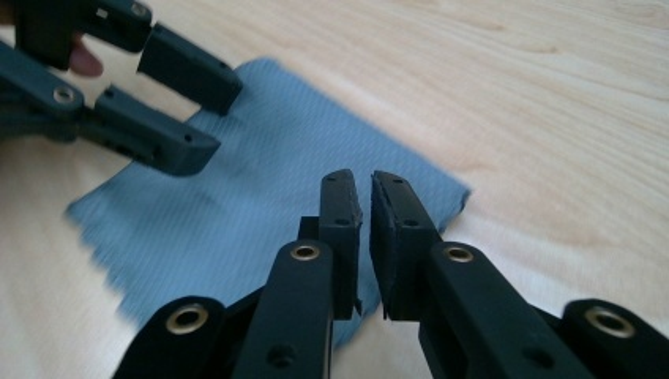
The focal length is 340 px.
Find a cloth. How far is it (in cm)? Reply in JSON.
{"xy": [186, 234], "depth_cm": 14.1}
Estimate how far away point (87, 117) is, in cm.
11.2
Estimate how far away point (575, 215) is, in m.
0.135
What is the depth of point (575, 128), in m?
0.159
